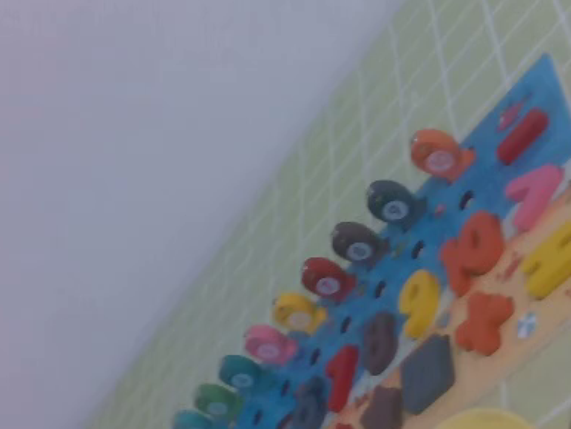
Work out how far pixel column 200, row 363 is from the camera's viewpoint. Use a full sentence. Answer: Seen from the camera, pixel column 200, row 363 lies at a depth of 845 mm.
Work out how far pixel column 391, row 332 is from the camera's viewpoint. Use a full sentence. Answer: Seen from the camera, pixel column 391, row 332 lies at a depth of 524 mm.
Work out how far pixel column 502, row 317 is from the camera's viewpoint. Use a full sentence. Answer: Seen from the camera, pixel column 502, row 317 lies at a depth of 431 mm.
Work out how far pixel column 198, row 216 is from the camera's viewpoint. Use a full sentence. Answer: Seen from the camera, pixel column 198, row 216 lies at a depth of 943 mm.
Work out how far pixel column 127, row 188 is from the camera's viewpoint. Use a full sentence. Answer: Seen from the camera, pixel column 127, row 188 lies at a depth of 923 mm.
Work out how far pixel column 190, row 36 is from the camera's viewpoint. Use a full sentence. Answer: Seen from the camera, pixel column 190, row 36 lies at a depth of 826 mm.
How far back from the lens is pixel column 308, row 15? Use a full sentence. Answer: The depth of pixel column 308, row 15 is 809 mm.
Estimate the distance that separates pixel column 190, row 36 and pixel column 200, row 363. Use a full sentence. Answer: Pixel column 190, row 36 and pixel column 200, row 363 sit about 305 mm from each other.
